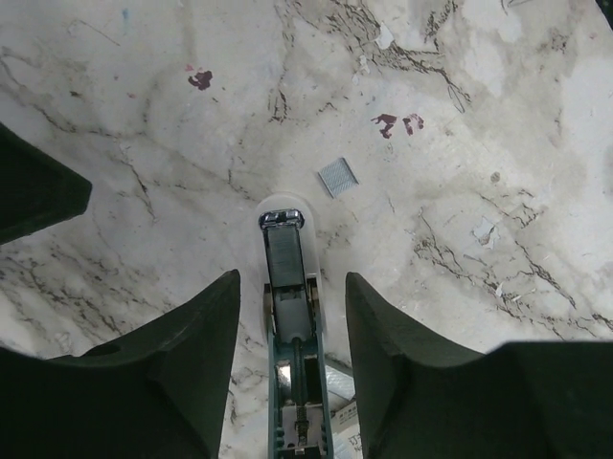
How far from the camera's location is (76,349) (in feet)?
0.601

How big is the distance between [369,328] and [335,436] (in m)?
0.116

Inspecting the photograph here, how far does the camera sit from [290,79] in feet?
0.508

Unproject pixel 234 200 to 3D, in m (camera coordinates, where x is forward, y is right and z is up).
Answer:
(0.166, -0.033, 0.015)

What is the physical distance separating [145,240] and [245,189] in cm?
5.2

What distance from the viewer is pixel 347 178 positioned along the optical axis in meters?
0.164

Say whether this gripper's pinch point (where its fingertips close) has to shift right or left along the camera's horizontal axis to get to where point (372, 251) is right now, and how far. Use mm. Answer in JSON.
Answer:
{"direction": "right", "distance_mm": 35}

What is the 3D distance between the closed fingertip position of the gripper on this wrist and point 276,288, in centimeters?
1.2

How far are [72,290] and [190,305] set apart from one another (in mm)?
104

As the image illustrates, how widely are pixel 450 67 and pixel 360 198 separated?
65 millimetres

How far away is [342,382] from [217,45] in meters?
0.161

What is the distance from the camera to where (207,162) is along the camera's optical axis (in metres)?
0.162

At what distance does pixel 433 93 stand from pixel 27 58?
168mm

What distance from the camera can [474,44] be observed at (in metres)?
0.152

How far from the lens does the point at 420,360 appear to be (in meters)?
0.064

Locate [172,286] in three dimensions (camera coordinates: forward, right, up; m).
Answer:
(0.176, -0.064, -0.025)

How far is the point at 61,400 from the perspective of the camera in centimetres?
4.7

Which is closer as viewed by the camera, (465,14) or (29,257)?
(465,14)

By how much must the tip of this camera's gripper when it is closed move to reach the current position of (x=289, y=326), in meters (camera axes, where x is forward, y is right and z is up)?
(0.008, -0.002, -0.020)

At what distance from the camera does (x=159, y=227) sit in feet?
0.554

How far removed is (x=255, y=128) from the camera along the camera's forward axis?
15.9cm

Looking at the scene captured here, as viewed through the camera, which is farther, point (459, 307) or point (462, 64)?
point (459, 307)

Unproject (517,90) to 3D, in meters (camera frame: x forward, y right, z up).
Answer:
(0.157, 0.088, 0.061)

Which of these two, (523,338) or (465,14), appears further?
(523,338)

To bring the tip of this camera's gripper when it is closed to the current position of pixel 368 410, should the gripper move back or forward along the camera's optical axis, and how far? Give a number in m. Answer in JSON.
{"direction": "back", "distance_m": 0.056}
